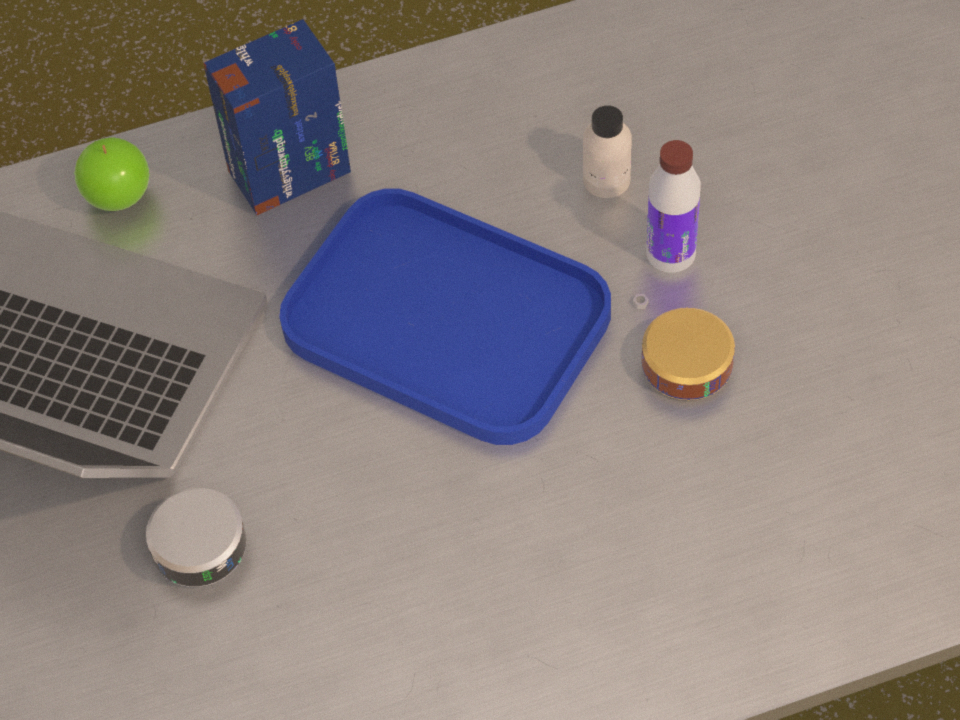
<question>Depth reading at the bottle near 673,209? Answer in a sentence.</question>
<answer>The distance from the camera to the bottle near 673,209 is 1.93 m.</answer>
<question>How long would a straight line from the can near 196,537 to the bottle near 673,209 be? Answer in a sentence.</question>
<answer>Measured point to point, the can near 196,537 and the bottle near 673,209 are 0.53 m apart.</answer>
<question>Of the two, the can near 196,537 and pixel 739,51, which one is farther back? Answer in a sentence.</question>
<answer>In terms of distance to the camera, between the can near 196,537 and pixel 739,51 the larger belongs to pixel 739,51.</answer>
<question>Estimate how far from the lens pixel 558,393 is. Answer in a sentence.</question>
<answer>From where the picture was taken, pixel 558,393 is about 1.91 m away.</answer>
